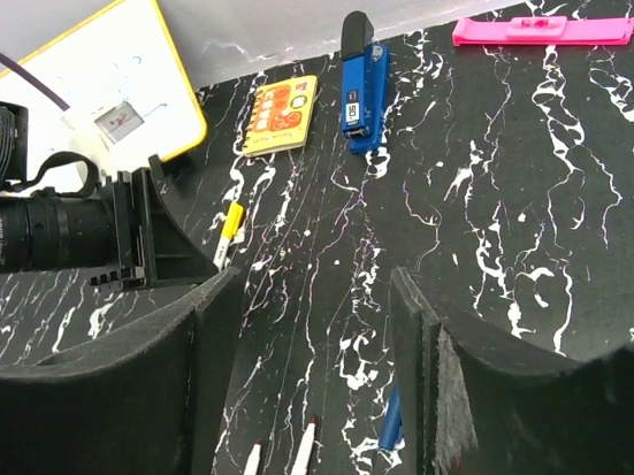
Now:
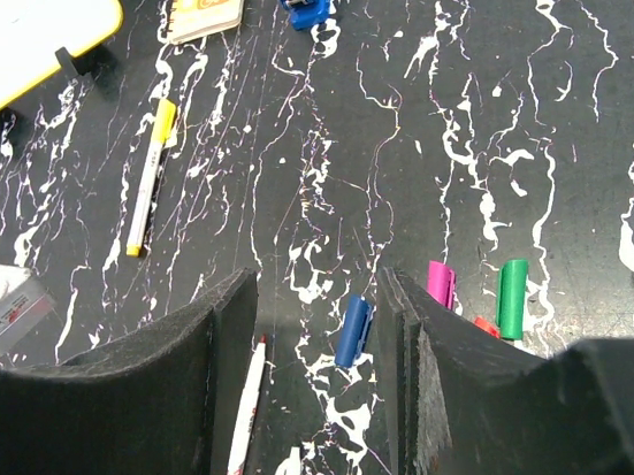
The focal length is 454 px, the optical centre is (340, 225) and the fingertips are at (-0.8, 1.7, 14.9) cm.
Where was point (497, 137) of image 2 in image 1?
[522, 255]
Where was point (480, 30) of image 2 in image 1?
[507, 166]
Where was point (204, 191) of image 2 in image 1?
[266, 283]
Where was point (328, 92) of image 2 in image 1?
[378, 207]
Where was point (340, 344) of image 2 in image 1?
[382, 429]
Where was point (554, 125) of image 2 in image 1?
[570, 249]
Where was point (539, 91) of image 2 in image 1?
[557, 220]
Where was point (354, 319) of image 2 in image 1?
[397, 406]
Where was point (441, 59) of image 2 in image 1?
[475, 187]
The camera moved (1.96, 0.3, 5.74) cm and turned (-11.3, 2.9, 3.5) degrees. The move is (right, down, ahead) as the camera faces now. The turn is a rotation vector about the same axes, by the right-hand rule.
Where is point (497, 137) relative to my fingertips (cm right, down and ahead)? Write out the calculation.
Match in image 1: (522, 255)
Lens distortion: small, but the parallax is too slight for a reliable depth
Estimated depth ≈ 27.6 cm
Right of the camera = (x − centre x) × depth ÷ focal length = (497 − 340) × 27.6 ÷ 454 = 9.5 cm
Down from the camera = (y − centre y) × depth ÷ focal length = (137 − 225) × 27.6 ÷ 454 = -5.3 cm
From the fingertips = (right, down, depth) − fingertips = (9.5, -5.3, 27.6) − (-0.8, 1.7, 14.9) = (10.3, -7.0, 12.7) cm
Between the fingers? no
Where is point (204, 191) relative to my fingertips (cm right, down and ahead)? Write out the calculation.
Match in image 1: (266, 283)
Lens distortion: small
With the camera's turn undone = (266, 283) rotated by (11.3, -2.9, -3.5) degrees = (244, 198)
Parallax in x = 244 − 204 = 40 px
Pixels from centre = 244 − 340 = -96 px
Depth = (focal length × move right − pixels from centre × move ahead) ÷ parallax = (454 × 1.96 − (-96) × 5.74) ÷ 40 = (889.84 − (-551.04)) ÷ 40 = 1440.88 ÷ 40 = 36.0 cm
Right of the camera = (x − centre x) × depth ÷ focal length = (204 − 340) × 36.0 ÷ 454 = -10.8 cm
Down from the camera = (y − centre y) × depth ÷ focal length = (191 − 225) × 36.0 ÷ 454 = -2.7 cm
From the fingertips = (right, down, depth) − fingertips = (-10.8, -2.7, 36.0) − (-0.8, 1.7, 14.9) = (-10.0, -4.4, 21.1) cm
Between the fingers? no
